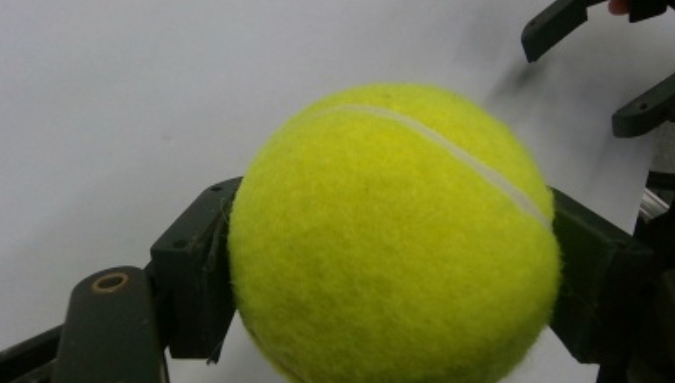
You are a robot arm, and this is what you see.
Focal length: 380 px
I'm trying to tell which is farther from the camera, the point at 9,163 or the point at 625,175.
I think the point at 625,175.
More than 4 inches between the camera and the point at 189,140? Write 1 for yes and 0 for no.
1
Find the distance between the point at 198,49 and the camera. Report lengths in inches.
Somewhere near 8.2 inches.
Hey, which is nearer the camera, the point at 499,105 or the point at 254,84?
The point at 254,84 is the nearer one.
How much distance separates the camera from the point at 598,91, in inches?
I'd say 11.2 inches.
